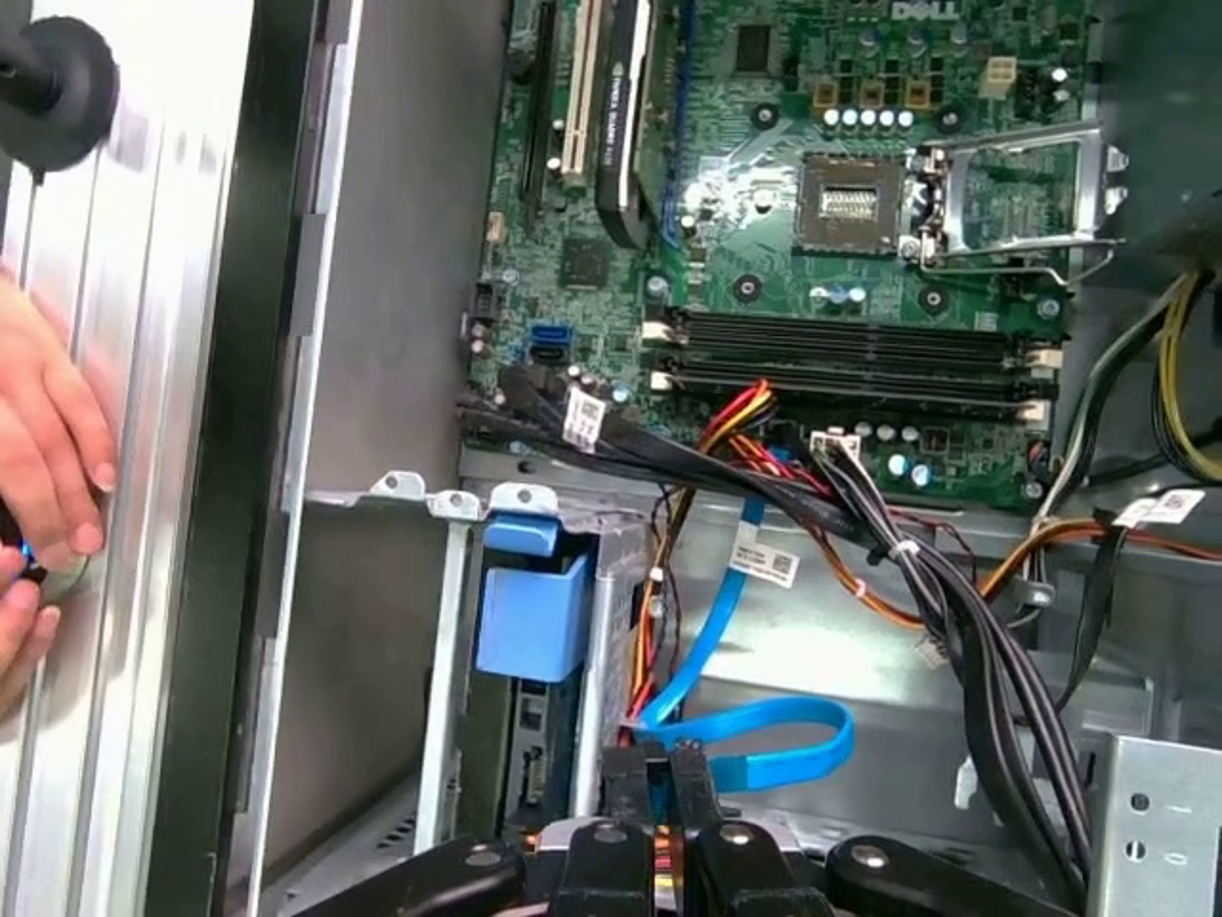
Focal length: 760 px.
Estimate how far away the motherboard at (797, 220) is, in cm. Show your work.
Actual size ~ 24.2 cm
Edge pixels: (494, 176), (1076, 261)
Size in the image = sqrt((1076 - 494)**2 + (261 - 176)**2) = 588 px
Distance from the camera = focal length * actual size / size in the image = 760 * 24.2 / 588 = 31.3 cm
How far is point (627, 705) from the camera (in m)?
0.25
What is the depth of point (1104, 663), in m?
0.23
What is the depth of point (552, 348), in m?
0.33
